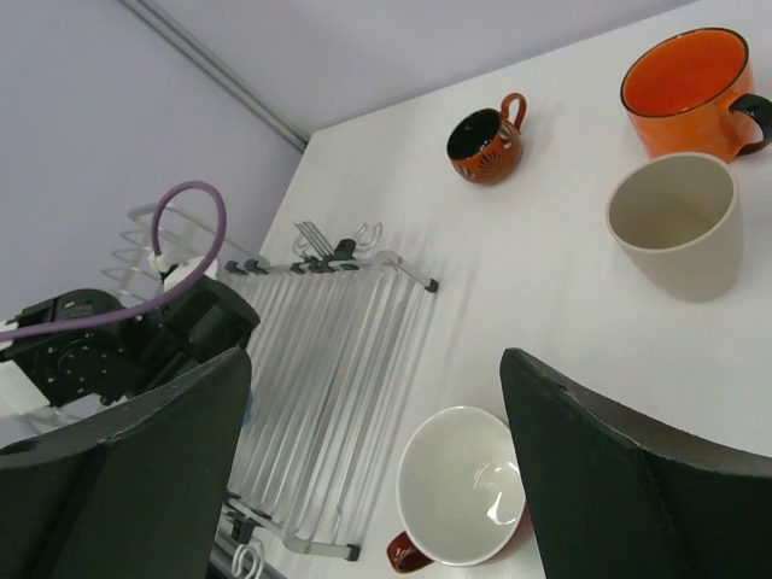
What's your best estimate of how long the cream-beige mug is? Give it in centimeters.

10.7 cm

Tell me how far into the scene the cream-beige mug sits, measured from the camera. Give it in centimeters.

36.1 cm

